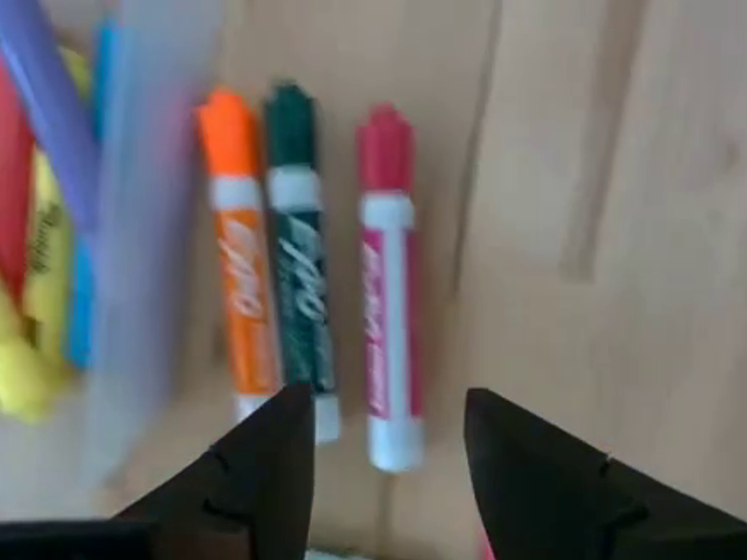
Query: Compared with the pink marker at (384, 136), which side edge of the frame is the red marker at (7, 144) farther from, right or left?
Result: right
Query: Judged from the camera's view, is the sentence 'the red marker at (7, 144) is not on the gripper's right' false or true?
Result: true
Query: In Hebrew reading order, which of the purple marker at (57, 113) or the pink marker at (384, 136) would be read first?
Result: the pink marker
